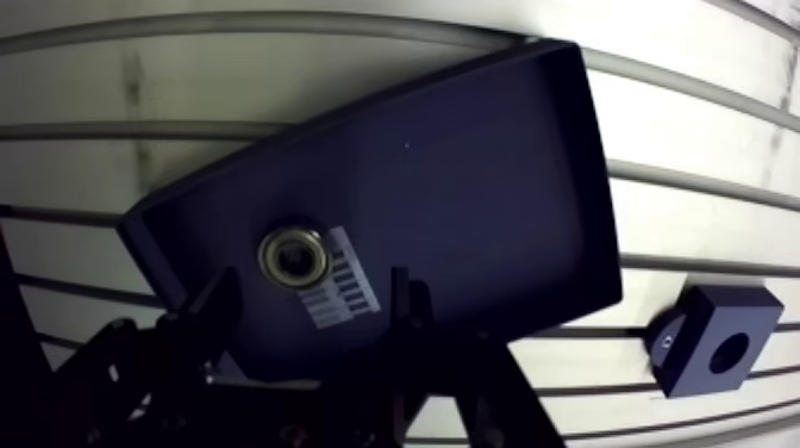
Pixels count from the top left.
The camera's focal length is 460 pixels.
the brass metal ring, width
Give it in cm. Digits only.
3.2

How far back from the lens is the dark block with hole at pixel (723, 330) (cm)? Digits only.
22.2

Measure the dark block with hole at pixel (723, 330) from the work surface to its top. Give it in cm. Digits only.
2.6

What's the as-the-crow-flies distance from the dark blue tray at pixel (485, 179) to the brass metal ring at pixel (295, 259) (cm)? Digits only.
9.5

